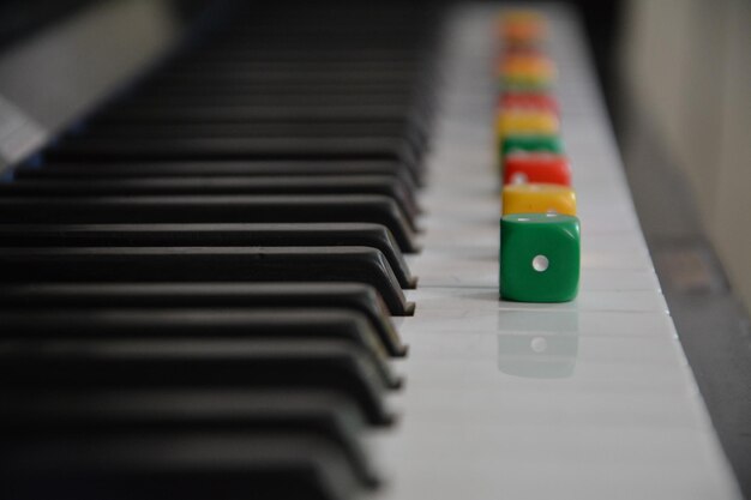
Distance of the red dice located at (536,168) from the lens? (Unit: inches)

17.4

Estimate the distance from the camera to the black piano key located at (212,170). (Unit: inches)

17.7

What's the camera depth reading for the yellow dice located at (539,199)? (Unit: inches)

15.9

Guess how far the surface at (535,396) is from the lens. (Unit: inches)

12.6

Do you think the surface at (457,174) or the surface at (592,408) is closer to the camera?

surface at (592,408)

Judge whether the surface at (385,212) lies more than 10 inches away from the camera. Yes or no?

Yes.

What is the Euclidean distance between the yellow dice located at (539,199) and the red dice located at (536,168)? (Unit: inches)

1.6

